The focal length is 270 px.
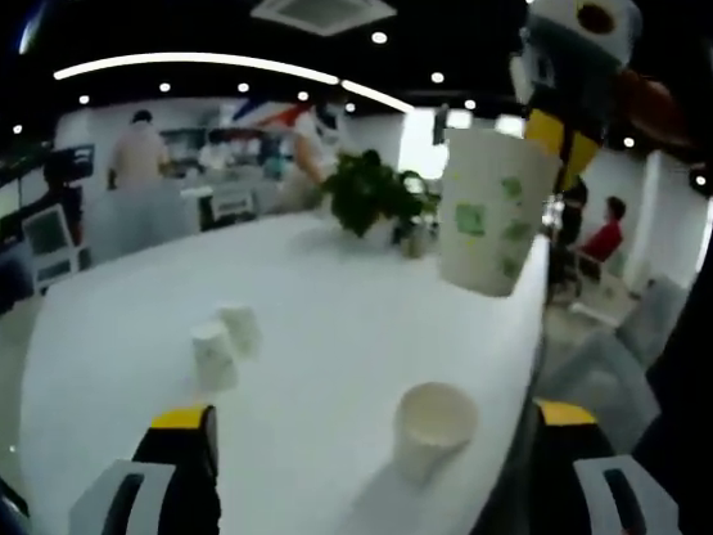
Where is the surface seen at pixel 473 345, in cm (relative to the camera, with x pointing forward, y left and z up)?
(44.4, -20.9, -13.6)

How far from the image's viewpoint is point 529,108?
0.399 feet

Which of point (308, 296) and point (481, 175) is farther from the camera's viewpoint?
point (308, 296)

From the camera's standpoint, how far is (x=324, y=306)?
0.54m

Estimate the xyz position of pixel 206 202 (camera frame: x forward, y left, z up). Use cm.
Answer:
(246.1, 154.3, 69.4)

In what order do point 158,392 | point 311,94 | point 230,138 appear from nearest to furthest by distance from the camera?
point 158,392, point 230,138, point 311,94

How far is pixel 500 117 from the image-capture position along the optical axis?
4.05 metres

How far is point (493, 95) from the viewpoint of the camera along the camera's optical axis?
11.394ft

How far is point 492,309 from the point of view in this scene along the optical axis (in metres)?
0.57

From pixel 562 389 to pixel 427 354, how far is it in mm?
228

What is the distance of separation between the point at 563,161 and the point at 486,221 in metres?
0.07

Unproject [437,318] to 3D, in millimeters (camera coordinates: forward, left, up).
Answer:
(527, -163, -101)

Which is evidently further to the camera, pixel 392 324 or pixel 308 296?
pixel 308 296

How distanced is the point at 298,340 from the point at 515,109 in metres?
5.49

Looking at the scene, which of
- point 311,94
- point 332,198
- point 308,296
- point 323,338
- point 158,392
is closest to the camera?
point 158,392

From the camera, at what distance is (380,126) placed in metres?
5.41

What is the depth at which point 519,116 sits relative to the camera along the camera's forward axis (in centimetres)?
381.9

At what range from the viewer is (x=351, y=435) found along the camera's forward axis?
0.27m

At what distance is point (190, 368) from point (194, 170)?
4805mm

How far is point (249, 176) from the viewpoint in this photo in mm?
3009

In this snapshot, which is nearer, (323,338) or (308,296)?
(323,338)

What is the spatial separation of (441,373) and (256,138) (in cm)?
539.8

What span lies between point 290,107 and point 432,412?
19.829 ft
